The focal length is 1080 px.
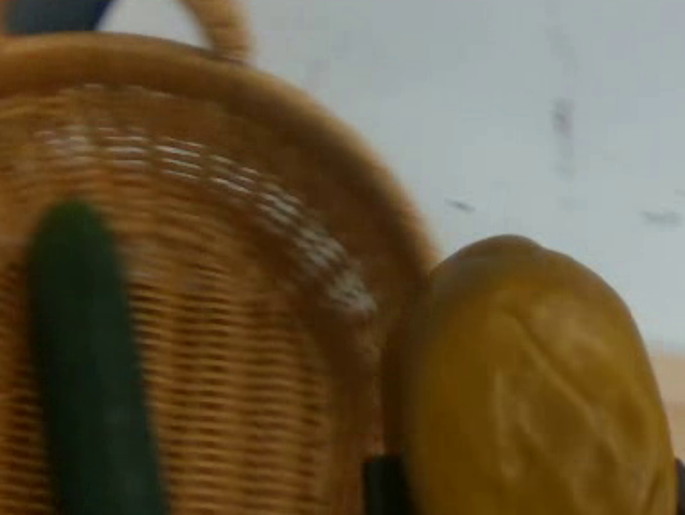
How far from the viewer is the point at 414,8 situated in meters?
0.491

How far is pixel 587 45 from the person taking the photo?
48.2 centimetres

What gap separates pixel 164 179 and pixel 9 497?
0.429 feet

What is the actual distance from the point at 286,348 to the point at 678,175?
0.181 meters

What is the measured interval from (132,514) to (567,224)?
0.212 metres

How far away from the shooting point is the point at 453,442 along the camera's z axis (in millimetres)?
155

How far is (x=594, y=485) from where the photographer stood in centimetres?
15.0

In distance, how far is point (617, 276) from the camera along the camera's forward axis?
0.440m

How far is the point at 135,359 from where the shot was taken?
381 millimetres

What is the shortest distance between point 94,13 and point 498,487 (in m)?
0.391

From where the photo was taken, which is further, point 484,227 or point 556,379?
point 484,227

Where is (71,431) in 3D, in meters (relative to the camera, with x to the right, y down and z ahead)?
(-0.091, 0.058, 0.364)

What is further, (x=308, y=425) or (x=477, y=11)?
(x=477, y=11)

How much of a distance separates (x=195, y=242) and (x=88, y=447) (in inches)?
3.77

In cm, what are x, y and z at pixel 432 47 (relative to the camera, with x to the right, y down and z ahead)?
(3.9, -9.2, 48.2)

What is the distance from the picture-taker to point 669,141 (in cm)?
46.4

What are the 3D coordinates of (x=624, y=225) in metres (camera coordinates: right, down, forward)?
(0.116, -0.013, 0.449)

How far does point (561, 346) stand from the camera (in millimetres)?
156

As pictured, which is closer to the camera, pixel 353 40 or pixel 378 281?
pixel 378 281

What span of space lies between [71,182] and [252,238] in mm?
71

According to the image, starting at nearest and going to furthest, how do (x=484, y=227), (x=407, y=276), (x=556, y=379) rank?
(x=556, y=379) → (x=407, y=276) → (x=484, y=227)

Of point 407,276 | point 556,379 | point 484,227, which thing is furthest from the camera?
point 484,227

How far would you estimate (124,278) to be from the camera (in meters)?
0.401
